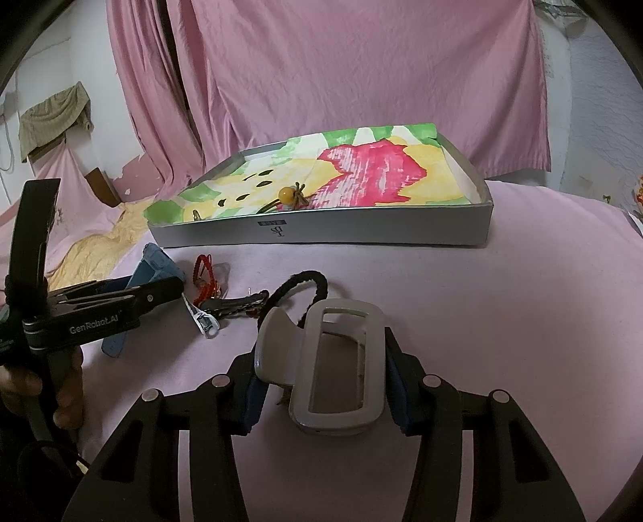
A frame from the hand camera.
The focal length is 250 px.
Measured from the camera, the spot at (152, 313) is 7 inches away.
Comparing the spot at (170, 87) with the spot at (338, 256), the nearer to the camera is the spot at (338, 256).
Between the spot at (385, 335) and the spot at (188, 398), the nearer to the camera turns out to be the spot at (188, 398).
In terms of distance to the camera, between the spot at (455, 216) and the spot at (386, 450) the larger belongs to the spot at (455, 216).
The distance separating the spot at (455, 216) and the spot at (188, 398) is roughly 7 inches.
